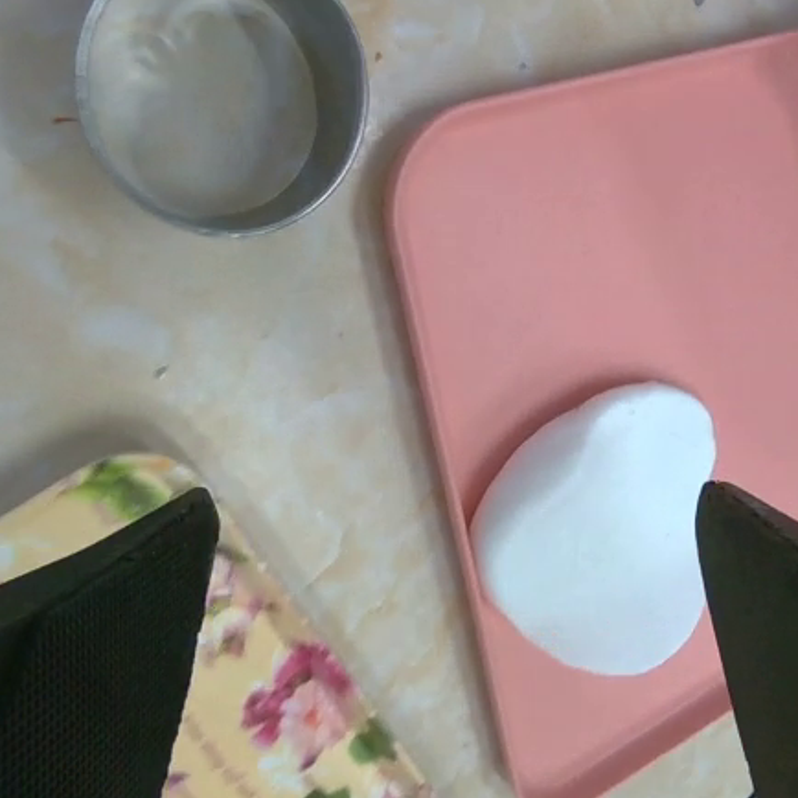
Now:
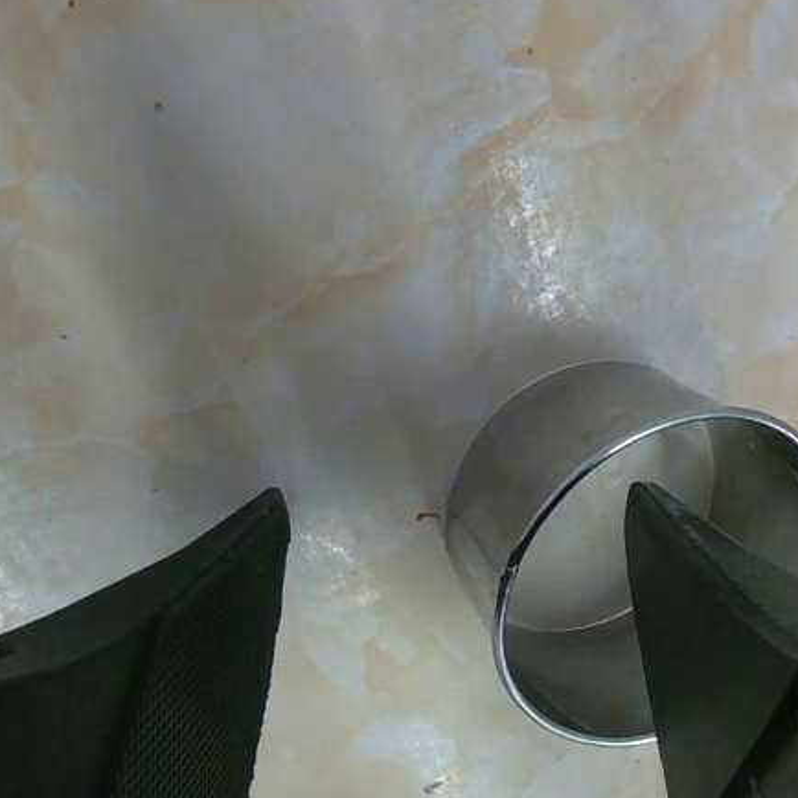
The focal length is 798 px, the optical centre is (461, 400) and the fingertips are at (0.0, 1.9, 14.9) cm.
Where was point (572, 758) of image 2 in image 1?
[279, 335]
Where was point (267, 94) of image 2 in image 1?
out of view
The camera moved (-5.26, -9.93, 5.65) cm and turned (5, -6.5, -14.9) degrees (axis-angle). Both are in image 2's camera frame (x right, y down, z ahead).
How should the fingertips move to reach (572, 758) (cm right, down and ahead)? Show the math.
Same point in image 1: (279, 335)
Lens distortion: small
Without the rotation = (279, 335) rotated by (-5, 6.5, 14.9) degrees = (385, 373)
Disparity in y = 373 - 758 = -385 px
Pixels from centre = 373 - 400 = -27 px
Depth = (focal length * move down - pixels from centre * move ahead) / disparity = (798 * (-9.93) - (-27) * 5.65) / (-385) = (-7924.14 - (-152.55)) / (-385) = -7771.59 / (-385) = 20.2 cm
Right of the camera = (x - centre x) * depth / focal length = (572 - 461) * 20.2 / 798 = 2.8 cm
Down from the camera = (y - centre y) * depth / focal length = (758 - 400) * 20.2 / 798 = 9.1 cm
From the fingertips = (right, down, depth) - fingertips = (2.8, 9.1, 20.2) - (0.0, 1.9, 14.9) = (2.8, 7.2, 5.3) cm
Between the fingers? no
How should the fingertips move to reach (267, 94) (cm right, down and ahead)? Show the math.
Same point in image 1: out of view, so can't triangulate
Estimated depth: about 13.0 cm
Right of the camera = (x - centre x) * depth / focal length = (267 - 461) * 13.0 / 798 = -3.2 cm
Down from the camera = (y - centre y) * depth / focal length = (94 - 400) * 13.0 / 798 = -5.0 cm
From the fingertips = (right, down, depth) - fingertips = (-3.2, -5.0, 13.0) - (0.0, 1.9, 14.9) = (-3.2, -6.9, -1.9) cm
Between the fingers? no
